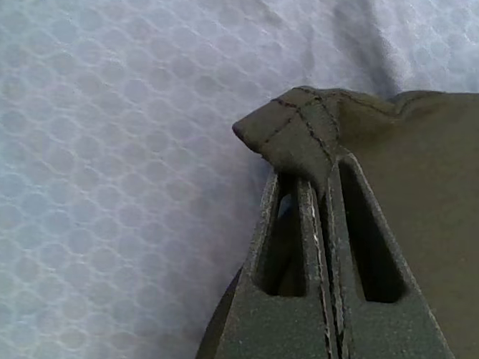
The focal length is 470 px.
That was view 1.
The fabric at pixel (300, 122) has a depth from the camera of 12 centimeters.
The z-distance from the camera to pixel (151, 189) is 14 centimeters.
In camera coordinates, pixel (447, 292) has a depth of 14 centimeters.
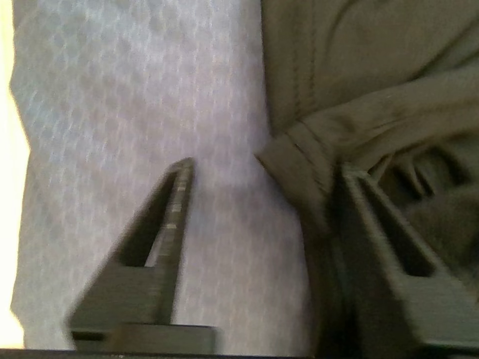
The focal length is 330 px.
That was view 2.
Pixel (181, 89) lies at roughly 13 centimeters from the camera.
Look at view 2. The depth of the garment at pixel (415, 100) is 8 centimeters.
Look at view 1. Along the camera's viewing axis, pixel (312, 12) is 14 centimeters out.
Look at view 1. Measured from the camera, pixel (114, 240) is 14 centimeters away.
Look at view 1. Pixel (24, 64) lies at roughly 13 centimeters from the camera.
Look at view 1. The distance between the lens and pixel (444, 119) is 14 centimeters.
